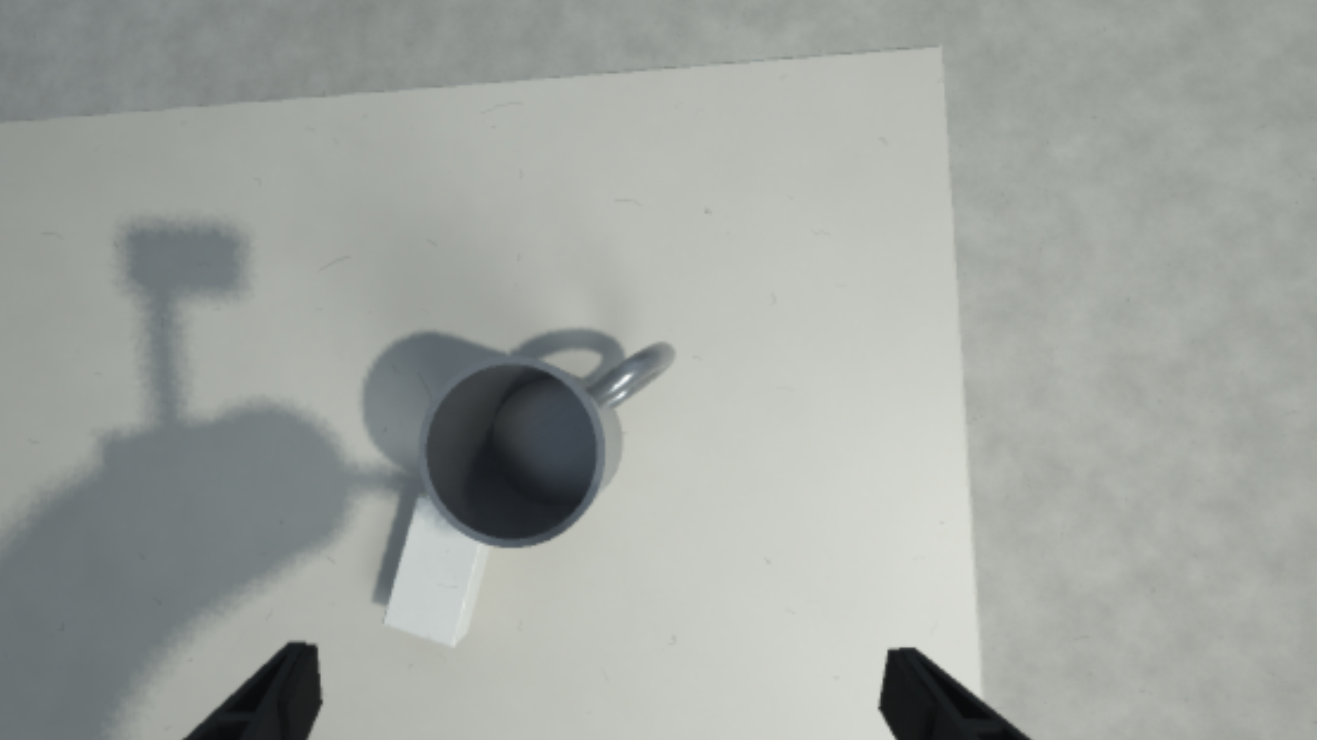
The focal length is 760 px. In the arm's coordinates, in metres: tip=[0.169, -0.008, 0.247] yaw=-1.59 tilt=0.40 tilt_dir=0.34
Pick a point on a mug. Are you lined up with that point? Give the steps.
Mug: at (527, 444)
Where the gripper would land: (641, 517)
Gap right in the image ≈ -0.056 m
Gap up in the image ≈ 0.033 m
Image right, in the arm's axes = (cos(yaw), sin(yaw)) = (cos(-1.59), sin(-1.59)) = (-0.019, -1.000)
Image up, in the arm's axes = (-sin(yaw), cos(yaw)) = (1.000, -0.019)
Move = gap right × image right + gap up × image up = -0.056 × (-0.019, -1.000) + 0.033 × (1.000, -0.019) = (0.034, 0.055) m
Target = tip + move = (0.169, -0.008) + (0.034, 0.055) = (0.203, 0.047) m
Distance to move = √(0.034² + 0.055²) = 0.065 m
Lined up (within 0.02 m)? 0.065 ≥ 0.02, so no
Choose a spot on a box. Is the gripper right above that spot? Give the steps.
Box: at (435, 577)
Where the gripper would land: (641, 517)
Gap right in the image ≈ -0.094 m
Gap up in the image ≈ -0.027 m
Image right, in the arm's axes = (cos(yaw), sin(yaw)) = (cos(-1.59), sin(-1.59)) = (-0.019, -1.000)
Image up, in the arm's axes = (-sin(yaw), cos(yaw)) = (1.000, -0.019)
Move = gap right × image right + gap up × image up = -0.094 × (-0.019, -1.000) + (-0.027) × (1.000, -0.019) = (-0.025, 0.095) m
Target = tip + move = (0.169, -0.008) + (-0.025, 0.095) = (0.144, 0.087) m
Distance to move = √((-0.025)² + 0.095²) = 0.098 m
Lined up (within 0.02 m)? 0.098 ≥ 0.02, so no
